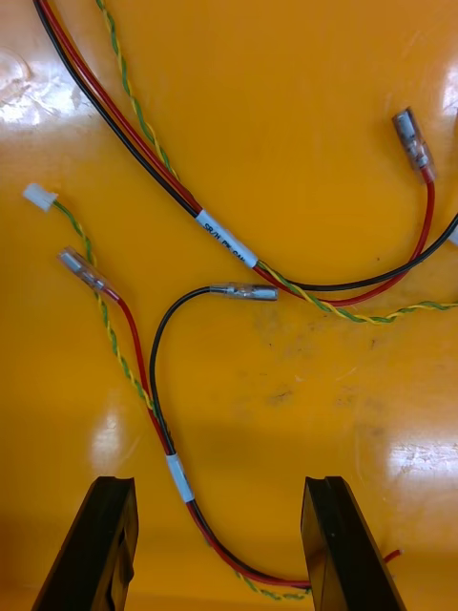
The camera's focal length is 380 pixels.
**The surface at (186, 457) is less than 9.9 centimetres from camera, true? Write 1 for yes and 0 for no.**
0

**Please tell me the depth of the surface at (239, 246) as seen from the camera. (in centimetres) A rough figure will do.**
12 centimetres

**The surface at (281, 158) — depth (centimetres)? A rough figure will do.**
11 centimetres

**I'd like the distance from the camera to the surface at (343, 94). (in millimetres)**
106 millimetres

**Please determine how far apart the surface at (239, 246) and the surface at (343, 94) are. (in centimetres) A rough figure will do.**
5 centimetres

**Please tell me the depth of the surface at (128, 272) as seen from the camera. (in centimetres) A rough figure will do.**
13 centimetres

